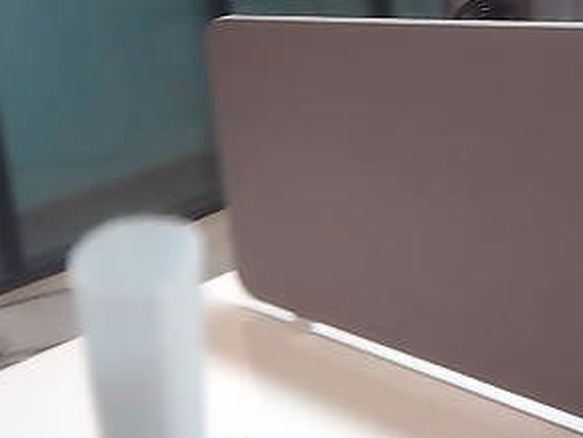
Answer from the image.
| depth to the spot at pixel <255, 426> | 851 millimeters |
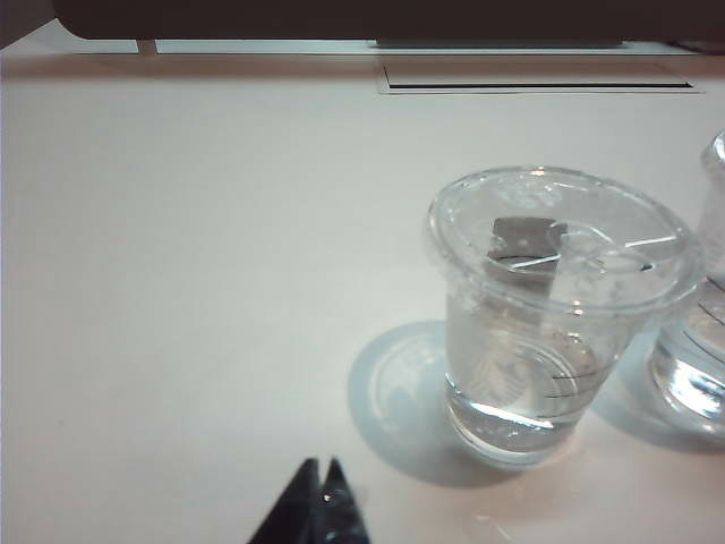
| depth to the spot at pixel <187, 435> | 239 millimeters |
